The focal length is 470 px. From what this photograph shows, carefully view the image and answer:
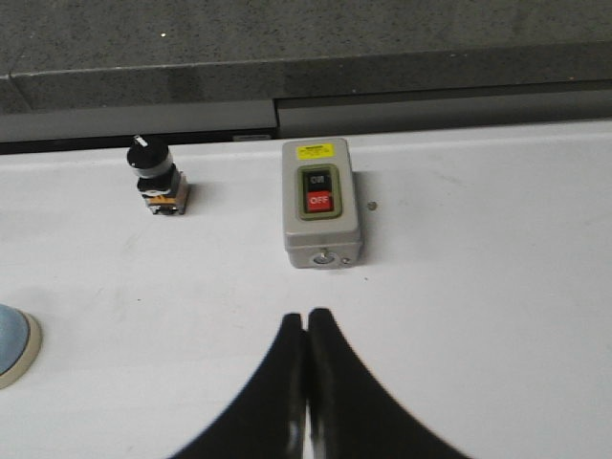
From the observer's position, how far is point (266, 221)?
41.6cm

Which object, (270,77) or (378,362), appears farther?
(270,77)

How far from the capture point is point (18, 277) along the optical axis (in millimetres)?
398

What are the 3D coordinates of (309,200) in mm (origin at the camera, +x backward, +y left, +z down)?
(-360, -5, -14)

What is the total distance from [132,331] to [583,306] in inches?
13.29

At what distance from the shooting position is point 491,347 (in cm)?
33.5

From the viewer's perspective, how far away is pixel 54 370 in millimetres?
347

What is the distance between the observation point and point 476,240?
390 mm

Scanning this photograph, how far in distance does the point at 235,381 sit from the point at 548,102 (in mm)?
378

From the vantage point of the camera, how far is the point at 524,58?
396 mm

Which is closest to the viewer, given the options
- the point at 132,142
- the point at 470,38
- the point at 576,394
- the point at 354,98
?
the point at 576,394

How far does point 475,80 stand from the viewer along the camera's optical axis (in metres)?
0.413

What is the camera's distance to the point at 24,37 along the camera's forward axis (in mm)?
445

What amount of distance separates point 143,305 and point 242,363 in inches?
3.75

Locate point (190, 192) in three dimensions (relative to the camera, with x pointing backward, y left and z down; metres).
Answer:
(-0.441, 0.105, -0.024)

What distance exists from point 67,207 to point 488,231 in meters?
0.376

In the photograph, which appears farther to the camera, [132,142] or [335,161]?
[132,142]

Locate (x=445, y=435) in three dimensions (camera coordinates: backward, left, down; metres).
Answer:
(-0.304, -0.091, 0.139)

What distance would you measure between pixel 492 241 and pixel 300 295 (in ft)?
0.539

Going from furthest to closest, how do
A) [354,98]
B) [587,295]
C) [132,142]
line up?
[132,142], [354,98], [587,295]

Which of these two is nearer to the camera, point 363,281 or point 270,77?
point 363,281

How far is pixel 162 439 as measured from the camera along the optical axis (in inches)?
12.37

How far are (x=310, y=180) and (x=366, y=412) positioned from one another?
0.308 m
